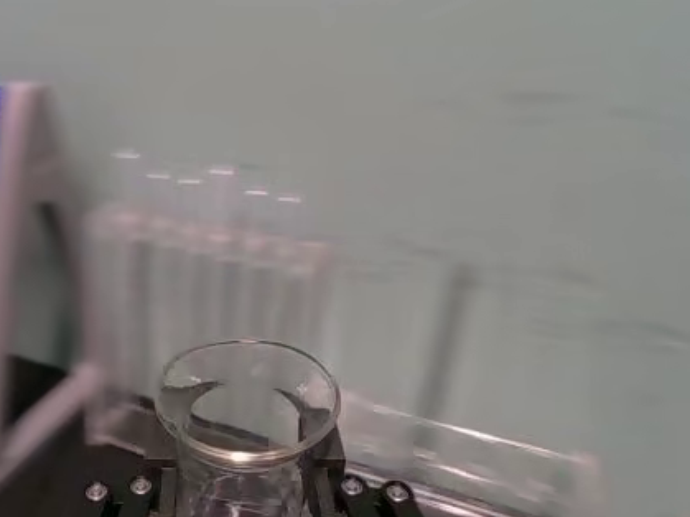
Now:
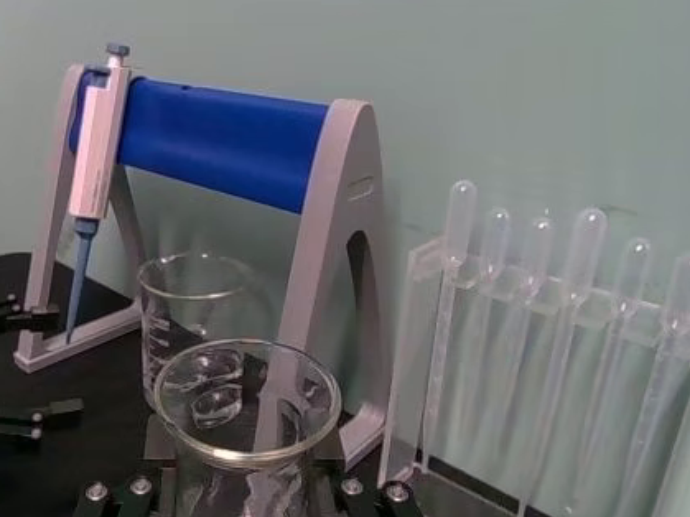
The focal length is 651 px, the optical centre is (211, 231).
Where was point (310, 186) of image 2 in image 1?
out of view
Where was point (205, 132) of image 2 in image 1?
out of view
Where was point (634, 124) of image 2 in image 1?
[254, 97]
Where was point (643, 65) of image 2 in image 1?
[254, 50]
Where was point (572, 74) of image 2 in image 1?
[207, 58]
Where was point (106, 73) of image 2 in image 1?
out of view
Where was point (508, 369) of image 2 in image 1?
[190, 308]
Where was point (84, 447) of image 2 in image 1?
out of view
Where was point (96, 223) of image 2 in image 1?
out of view
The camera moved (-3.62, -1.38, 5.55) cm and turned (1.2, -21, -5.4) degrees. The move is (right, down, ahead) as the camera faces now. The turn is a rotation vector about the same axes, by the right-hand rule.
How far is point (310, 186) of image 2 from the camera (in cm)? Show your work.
In image 1: out of view, so can't triangulate
Estimated depth ≈ 38.9 cm
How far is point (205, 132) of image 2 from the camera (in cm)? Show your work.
In image 1: out of view, so can't triangulate
Estimated depth ≈ 45.9 cm
